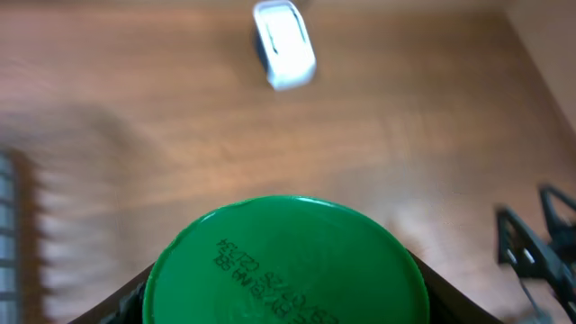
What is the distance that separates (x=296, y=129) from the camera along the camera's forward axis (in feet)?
1.797

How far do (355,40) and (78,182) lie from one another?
1.966ft

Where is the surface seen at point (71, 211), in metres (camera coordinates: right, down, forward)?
(-0.308, 0.069, 0.410)

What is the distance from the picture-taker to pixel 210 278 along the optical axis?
0.230 ft

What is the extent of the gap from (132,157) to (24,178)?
140 millimetres

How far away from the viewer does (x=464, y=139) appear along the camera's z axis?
65.4 cm

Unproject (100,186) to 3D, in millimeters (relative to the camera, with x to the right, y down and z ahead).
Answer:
(-279, 36, 429)

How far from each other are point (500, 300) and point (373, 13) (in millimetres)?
670

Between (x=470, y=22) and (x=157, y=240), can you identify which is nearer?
(x=157, y=240)

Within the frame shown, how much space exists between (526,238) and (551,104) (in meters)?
0.651

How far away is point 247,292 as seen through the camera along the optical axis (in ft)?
0.223

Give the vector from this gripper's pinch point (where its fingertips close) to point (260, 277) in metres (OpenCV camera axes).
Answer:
(-0.006, -0.006, -0.025)

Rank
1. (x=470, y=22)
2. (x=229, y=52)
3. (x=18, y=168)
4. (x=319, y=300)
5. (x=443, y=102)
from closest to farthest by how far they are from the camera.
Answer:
(x=319, y=300) → (x=18, y=168) → (x=229, y=52) → (x=443, y=102) → (x=470, y=22)

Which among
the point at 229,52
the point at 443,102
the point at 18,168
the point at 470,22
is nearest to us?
the point at 18,168

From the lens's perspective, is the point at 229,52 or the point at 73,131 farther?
the point at 229,52

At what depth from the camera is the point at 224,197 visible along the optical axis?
47.3cm

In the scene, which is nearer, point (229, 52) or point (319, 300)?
point (319, 300)

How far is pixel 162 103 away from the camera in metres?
0.495

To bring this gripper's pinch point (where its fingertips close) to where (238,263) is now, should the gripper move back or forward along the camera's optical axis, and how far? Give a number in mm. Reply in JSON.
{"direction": "back", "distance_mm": 22}

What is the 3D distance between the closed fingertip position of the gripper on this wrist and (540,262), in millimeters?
392

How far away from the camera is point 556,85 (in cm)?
79.6

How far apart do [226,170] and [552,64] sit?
93.1cm

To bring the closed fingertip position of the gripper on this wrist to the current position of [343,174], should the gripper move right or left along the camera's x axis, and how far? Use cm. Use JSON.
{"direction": "right", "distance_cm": 10.2}

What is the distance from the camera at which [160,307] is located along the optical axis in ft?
0.210

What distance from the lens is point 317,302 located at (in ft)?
0.219

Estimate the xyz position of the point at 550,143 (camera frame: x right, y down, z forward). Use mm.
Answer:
(662, -49, 731)

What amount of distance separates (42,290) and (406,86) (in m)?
0.730
